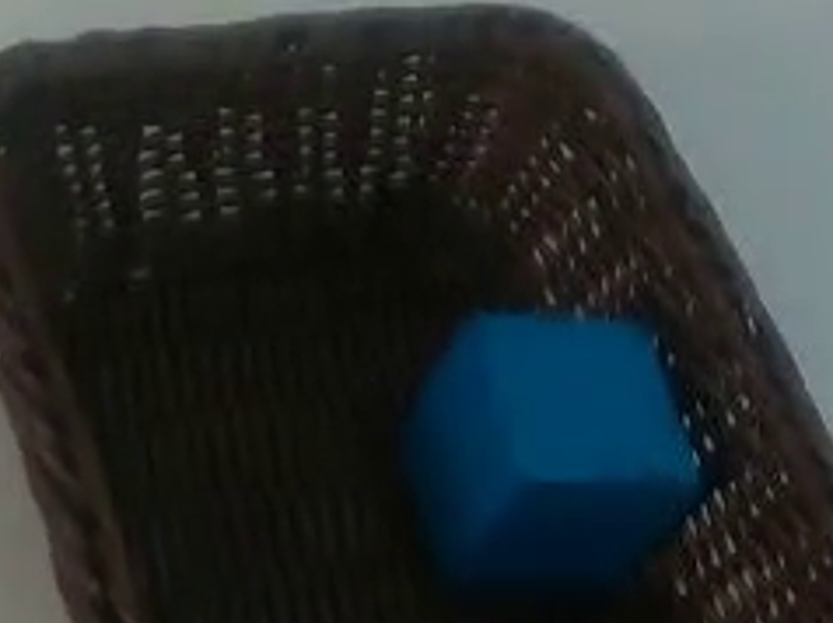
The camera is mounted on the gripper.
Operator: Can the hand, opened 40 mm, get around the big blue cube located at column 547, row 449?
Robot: no
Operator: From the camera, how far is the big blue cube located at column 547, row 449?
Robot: about 49.8 cm
